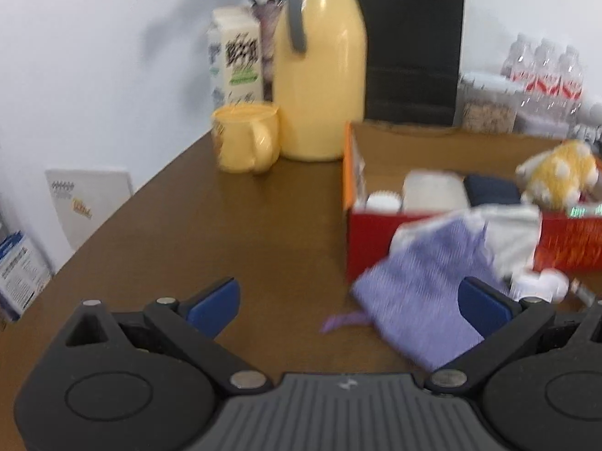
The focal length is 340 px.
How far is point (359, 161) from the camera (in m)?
0.430
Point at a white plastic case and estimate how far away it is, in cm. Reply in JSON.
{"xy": [434, 189], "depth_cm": 33.3}
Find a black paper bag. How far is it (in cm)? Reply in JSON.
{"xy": [411, 45], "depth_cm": 54.8}
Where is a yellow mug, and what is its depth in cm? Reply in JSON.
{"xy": [246, 137], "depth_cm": 42.6}
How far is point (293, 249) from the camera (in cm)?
31.0
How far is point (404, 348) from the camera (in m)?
0.209
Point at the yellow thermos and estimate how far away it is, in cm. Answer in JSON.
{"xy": [320, 73], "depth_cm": 44.3}
